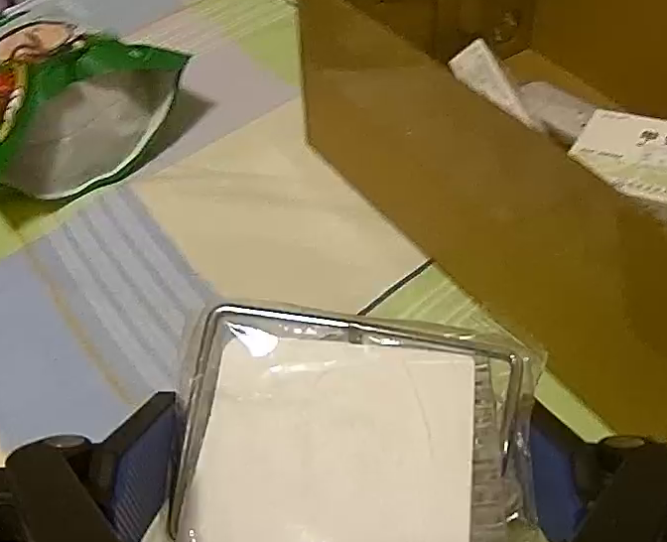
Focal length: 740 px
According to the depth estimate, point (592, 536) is 8 cm from the camera.
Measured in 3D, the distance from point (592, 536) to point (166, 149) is 42 cm.
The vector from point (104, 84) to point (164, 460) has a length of 35 cm.
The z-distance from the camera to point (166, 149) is 46 cm.
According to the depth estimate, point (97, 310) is 38 cm from the camera.
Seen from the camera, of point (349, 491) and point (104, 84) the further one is point (104, 84).
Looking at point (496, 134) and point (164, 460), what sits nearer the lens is point (164, 460).
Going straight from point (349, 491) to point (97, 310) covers 28 cm.
